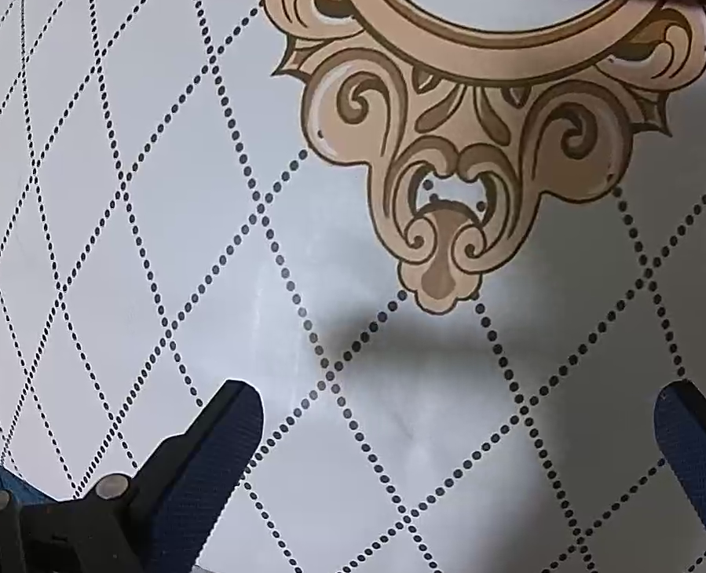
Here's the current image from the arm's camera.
Ranking the point at (x=647, y=192) and the point at (x=501, y=508) by depth, the farther comes out as the point at (x=501, y=508).
The distance from the camera to the point at (x=403, y=113) comes out to 0.151 m.
The depth of the point at (x=339, y=461) minus the depth of the point at (x=623, y=337) comes out to 0.029 m.
Looking through the camera, the point at (x=201, y=1) is about 0.166 m away.
Measured from the camera, the point at (x=246, y=36) is 0.162 m away.
distance from the point at (x=201, y=1) to the point at (x=246, y=36) is roughly 0.031 m
